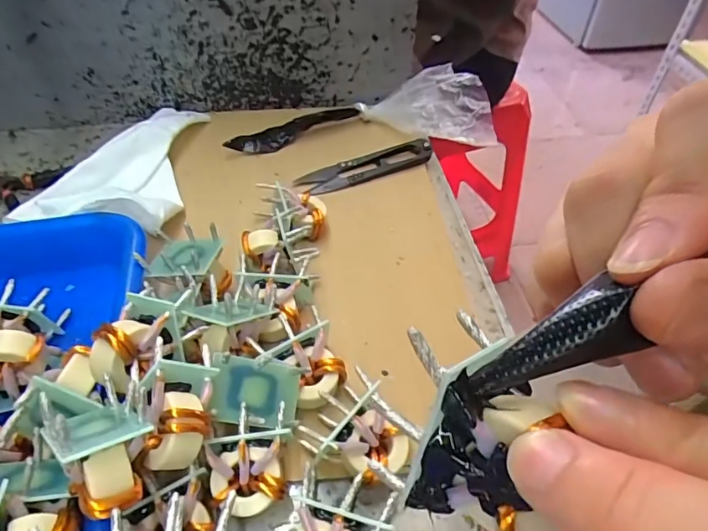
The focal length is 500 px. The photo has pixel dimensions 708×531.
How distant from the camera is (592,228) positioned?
111mm

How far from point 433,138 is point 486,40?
1.556ft

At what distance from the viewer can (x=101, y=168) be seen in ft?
1.08

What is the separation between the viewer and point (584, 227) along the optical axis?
0.370 feet

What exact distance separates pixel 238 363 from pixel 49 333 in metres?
0.11

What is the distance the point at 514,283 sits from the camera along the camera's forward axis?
1.27 meters

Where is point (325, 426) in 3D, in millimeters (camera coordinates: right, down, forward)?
(-13, 73, 224)

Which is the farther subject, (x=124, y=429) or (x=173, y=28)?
(x=173, y=28)

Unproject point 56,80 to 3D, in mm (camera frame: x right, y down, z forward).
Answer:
(-224, -139, 374)

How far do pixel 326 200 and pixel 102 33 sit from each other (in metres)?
0.20

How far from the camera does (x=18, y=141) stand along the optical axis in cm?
37.6

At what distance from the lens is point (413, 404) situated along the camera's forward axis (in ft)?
0.77

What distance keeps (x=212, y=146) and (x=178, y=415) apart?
24.6cm

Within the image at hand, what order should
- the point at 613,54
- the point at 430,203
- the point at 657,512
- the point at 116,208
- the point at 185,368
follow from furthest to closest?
the point at 613,54
the point at 430,203
the point at 116,208
the point at 185,368
the point at 657,512

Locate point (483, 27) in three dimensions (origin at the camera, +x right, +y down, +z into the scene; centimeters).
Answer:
(18.9, -34.9, 73.5)

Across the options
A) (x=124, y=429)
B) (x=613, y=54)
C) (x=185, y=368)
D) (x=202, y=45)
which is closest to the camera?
(x=124, y=429)

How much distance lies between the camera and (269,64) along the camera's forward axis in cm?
38.8

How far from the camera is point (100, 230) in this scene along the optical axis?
27.6 centimetres

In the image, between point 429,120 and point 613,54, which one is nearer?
point 429,120

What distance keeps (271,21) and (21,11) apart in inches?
6.56

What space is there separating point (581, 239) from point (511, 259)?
1.22m

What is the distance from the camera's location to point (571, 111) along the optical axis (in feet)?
5.79

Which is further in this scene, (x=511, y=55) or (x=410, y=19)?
(x=511, y=55)
